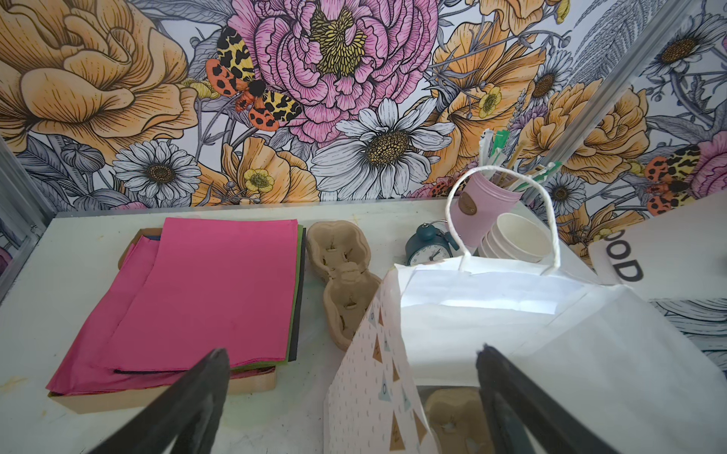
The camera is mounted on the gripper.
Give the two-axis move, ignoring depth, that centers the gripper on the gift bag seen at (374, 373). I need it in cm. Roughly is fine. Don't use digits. One centimetre right; seven centimetres down
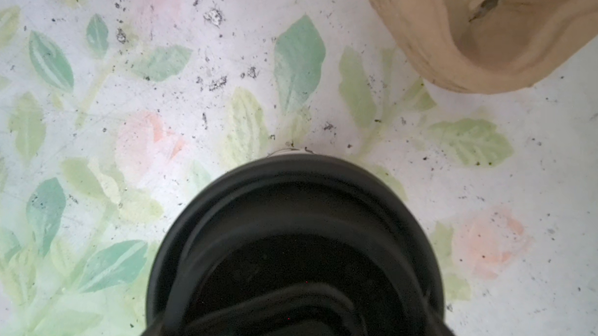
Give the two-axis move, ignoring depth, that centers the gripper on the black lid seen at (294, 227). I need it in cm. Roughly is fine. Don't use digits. Zero centimetres right; three centimetres up
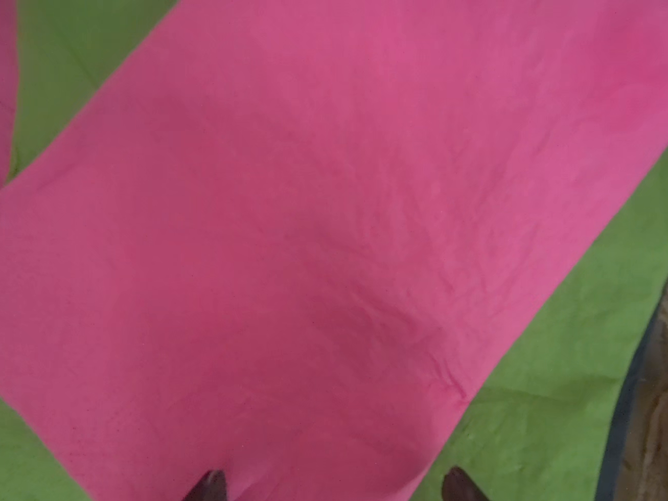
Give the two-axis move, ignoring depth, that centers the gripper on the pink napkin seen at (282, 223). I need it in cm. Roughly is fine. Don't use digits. One centimetre left; six centimetres up
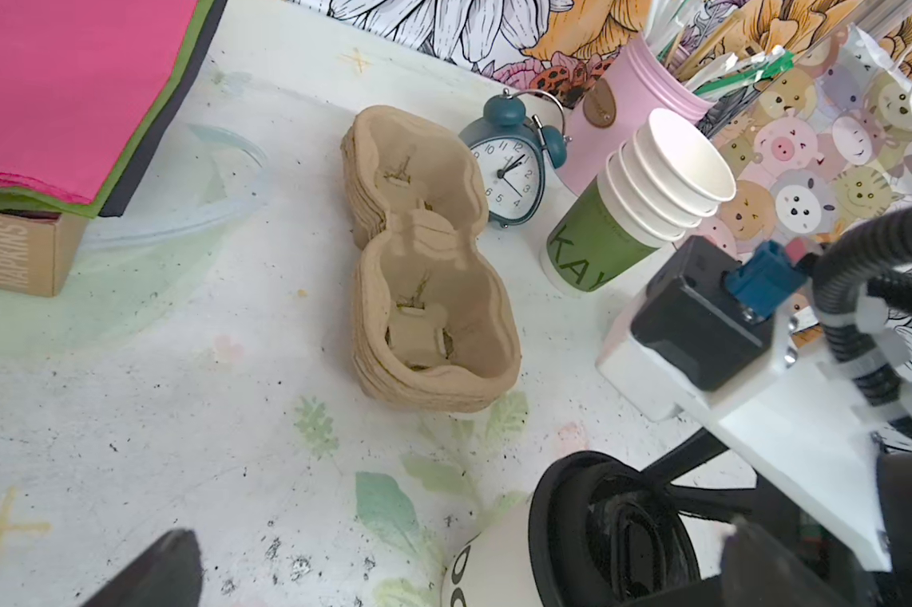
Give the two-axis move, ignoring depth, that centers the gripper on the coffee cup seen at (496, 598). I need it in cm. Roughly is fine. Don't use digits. Two centimetres right; sixteen centimetres down
